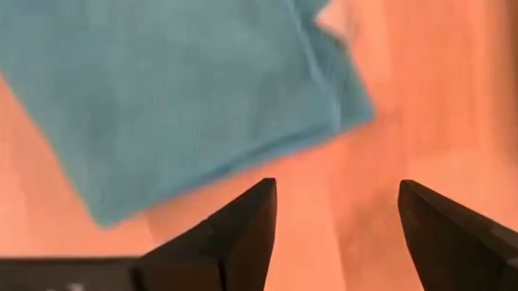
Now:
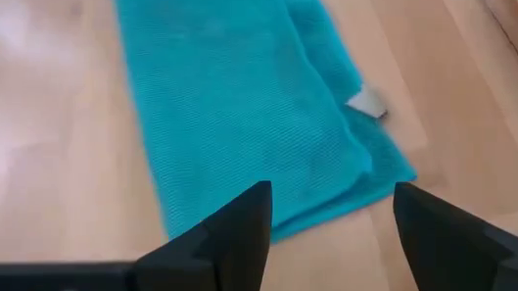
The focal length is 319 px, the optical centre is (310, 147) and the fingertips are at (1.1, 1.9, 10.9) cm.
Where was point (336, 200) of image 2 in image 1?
[287, 142]
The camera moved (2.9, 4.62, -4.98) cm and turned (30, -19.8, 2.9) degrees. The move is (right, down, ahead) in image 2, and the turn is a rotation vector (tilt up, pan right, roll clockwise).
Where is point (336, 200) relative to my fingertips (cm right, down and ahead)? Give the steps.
Match in image 1: (287, 142)
Lens distortion: small
With the camera's turn undone = (287, 142) rotated by (-30, 19.8, -2.9) degrees = (412, 328)
Shift in y = 328 - 200 = 128 px
Pixels from centre = 328 - 147 = 181 px
Depth = (focal length * move down - pixels from centre * move ahead) / shift = (319 * 4.62 - 181 * (-4.98)) / 128 = (1473.78 - (-901.38)) / 128 = 2375.16 / 128 = 18.6 cm
Right of the camera = (x - centre x) * depth / focal length = (336 - 310) * 18.6 / 319 = 1.5 cm
Down from the camera = (y - centre y) * depth / focal length = (200 - 147) * 18.6 / 319 = 3.1 cm
From the fingertips = (right, down, depth) - fingertips = (1.5, 3.1, 18.6) - (1.1, 1.9, 10.9) = (0.4, 1.2, 7.7) cm
Would the fingertips close on that exact spot? no
